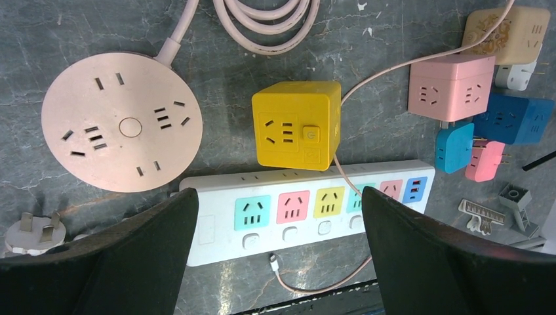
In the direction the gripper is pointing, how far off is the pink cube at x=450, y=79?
15.3 centimetres
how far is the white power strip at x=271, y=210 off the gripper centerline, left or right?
left 0.8 centimetres
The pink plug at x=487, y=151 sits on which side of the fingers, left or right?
right
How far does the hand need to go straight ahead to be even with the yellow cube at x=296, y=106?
7.7 centimetres
